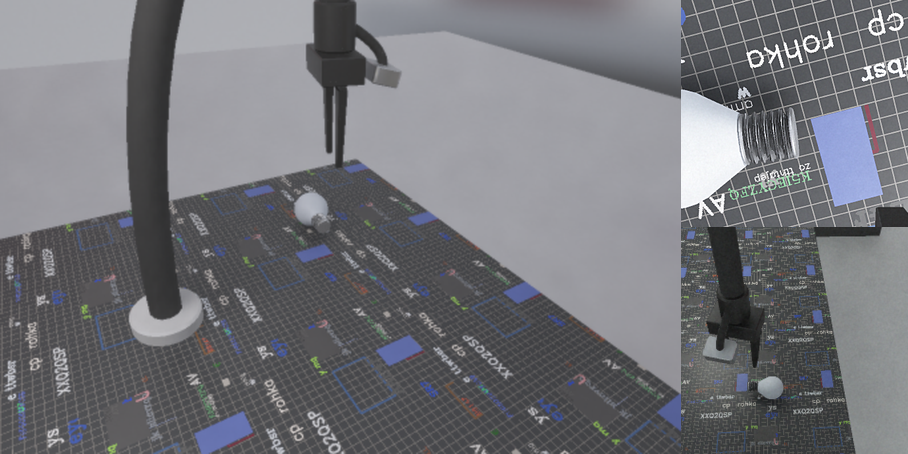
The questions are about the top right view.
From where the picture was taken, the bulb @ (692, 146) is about 22.3 cm away.
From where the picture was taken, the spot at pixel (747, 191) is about 28.4 cm away.
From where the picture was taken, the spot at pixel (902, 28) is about 25.9 cm away.
